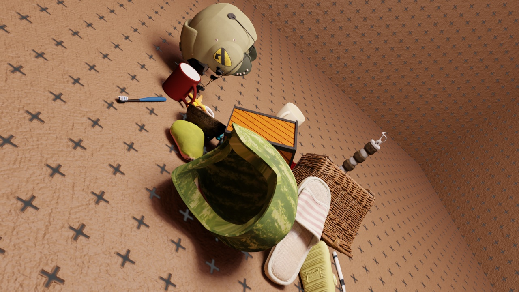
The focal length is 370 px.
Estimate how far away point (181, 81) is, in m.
1.006
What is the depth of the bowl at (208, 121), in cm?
99.7
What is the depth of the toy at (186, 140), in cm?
90.9
